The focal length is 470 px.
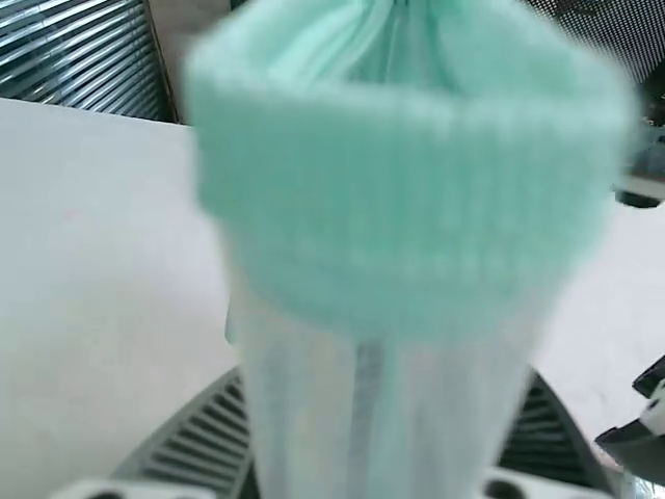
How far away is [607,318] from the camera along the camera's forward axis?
0.300 metres

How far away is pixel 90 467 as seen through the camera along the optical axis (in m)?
0.200

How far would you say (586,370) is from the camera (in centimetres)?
26.8

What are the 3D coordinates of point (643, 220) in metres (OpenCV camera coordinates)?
(0.256, -0.019, 0.377)

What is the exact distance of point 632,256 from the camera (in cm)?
34.5

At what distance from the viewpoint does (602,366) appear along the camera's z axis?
10.72 inches

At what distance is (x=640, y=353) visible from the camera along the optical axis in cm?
28.4

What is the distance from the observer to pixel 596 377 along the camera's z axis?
0.872ft

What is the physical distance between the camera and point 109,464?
0.201 meters

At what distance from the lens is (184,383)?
0.231 metres

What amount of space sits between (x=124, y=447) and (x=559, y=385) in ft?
0.729

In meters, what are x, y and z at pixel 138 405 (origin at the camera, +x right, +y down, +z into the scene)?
(-0.085, 0.075, 0.220)

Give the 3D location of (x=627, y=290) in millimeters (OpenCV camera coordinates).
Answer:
(205, 31, 320)
